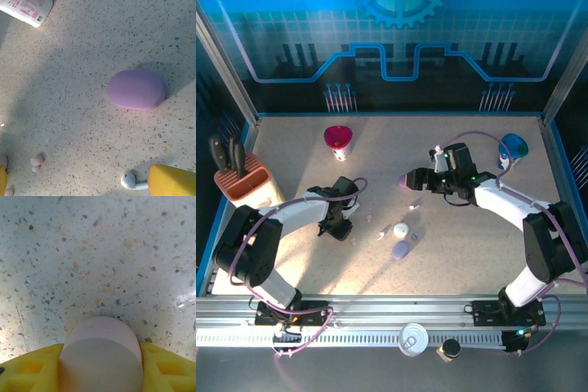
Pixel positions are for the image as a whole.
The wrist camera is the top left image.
The purple oval case at x=136, y=89: how wide? I need it in centimeters.
Answer: 5.8 centimeters
Depth to the purple oval case at x=136, y=89, please. I need it in centimeters.
Answer: 17.8 centimeters
